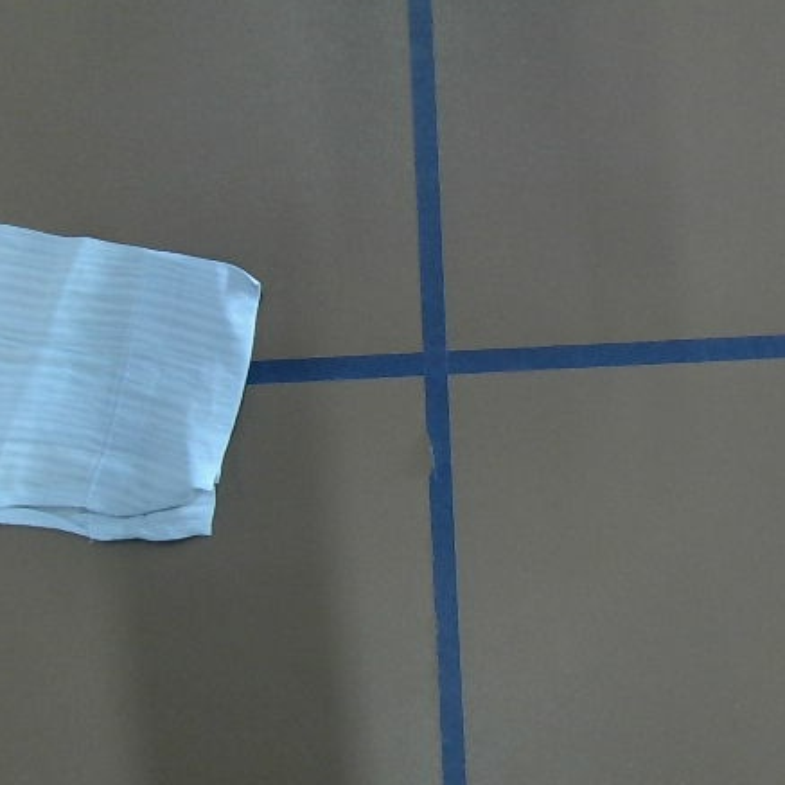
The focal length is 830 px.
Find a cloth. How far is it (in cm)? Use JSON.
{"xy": [72, 367], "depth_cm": 34.3}
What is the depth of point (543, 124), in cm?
35.2
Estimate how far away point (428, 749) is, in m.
0.35
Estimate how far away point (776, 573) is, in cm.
35.4
